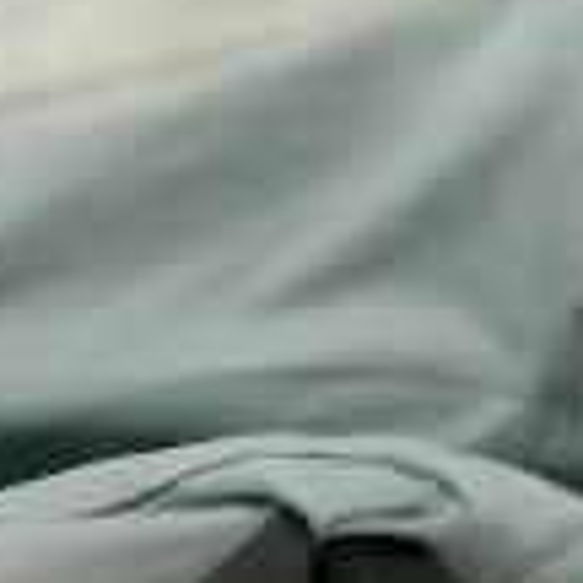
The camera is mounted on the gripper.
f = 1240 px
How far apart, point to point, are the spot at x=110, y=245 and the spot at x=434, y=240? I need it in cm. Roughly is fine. 9
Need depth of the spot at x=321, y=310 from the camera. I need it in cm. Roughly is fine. 31
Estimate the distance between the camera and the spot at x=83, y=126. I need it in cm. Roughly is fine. 35
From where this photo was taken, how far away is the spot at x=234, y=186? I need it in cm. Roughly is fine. 33
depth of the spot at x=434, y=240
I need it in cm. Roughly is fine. 31
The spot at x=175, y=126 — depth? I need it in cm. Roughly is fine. 34
